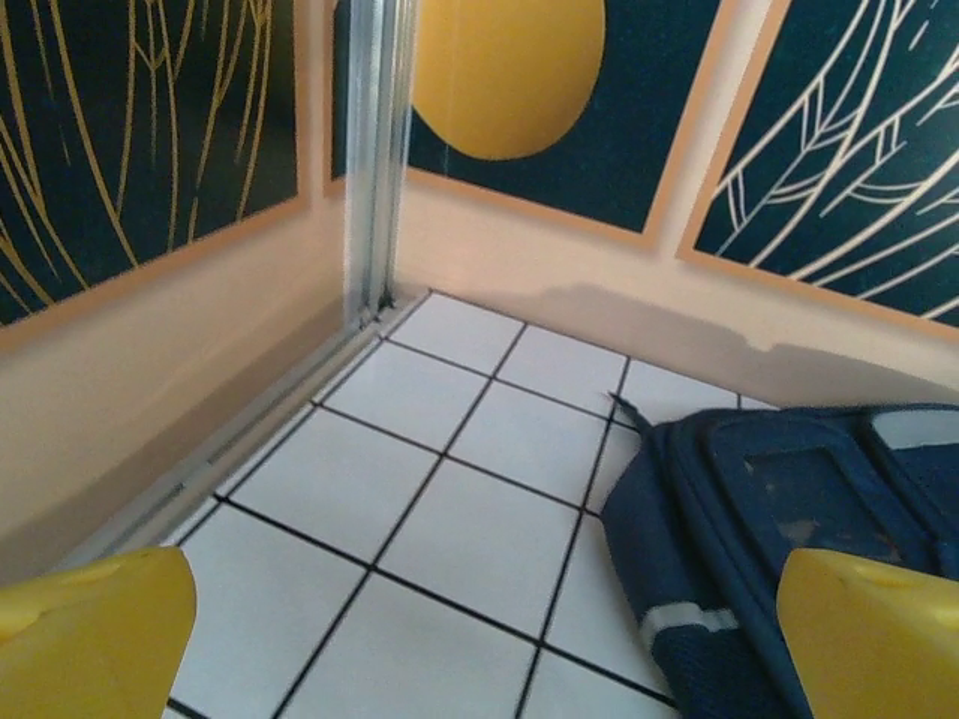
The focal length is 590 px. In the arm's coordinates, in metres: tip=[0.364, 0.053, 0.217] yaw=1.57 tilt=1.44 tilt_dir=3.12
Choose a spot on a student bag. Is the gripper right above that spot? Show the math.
Student bag: at (794, 525)
Going straight down, the gripper lands: below the picture
Gap right in the picture: about 0.203 m
Gap up in the picture: about 0.164 m
Picture right, in the arm's axes = (cos(yaw), sin(yaw)) = (cos(1.57), sin(1.57)) = (0.001, 1.000)
Picture up, in the arm's axes = (-sin(yaw), cos(yaw)) = (-1.000, 0.001)
Move = gap right * picture right + gap up * picture up = 0.203 * (0.001, 1.000) + 0.164 * (-1.000, 0.001) = (-0.164, 0.203) m
Target = tip + move = (0.364, 0.053) + (-0.164, 0.203) = (0.200, 0.256) m
Length of the move = sqrt((-0.164)^2 + 0.203^2) = 0.261 m
Lined up (within 0.02 m)? 0.261 >= 0.02, so no
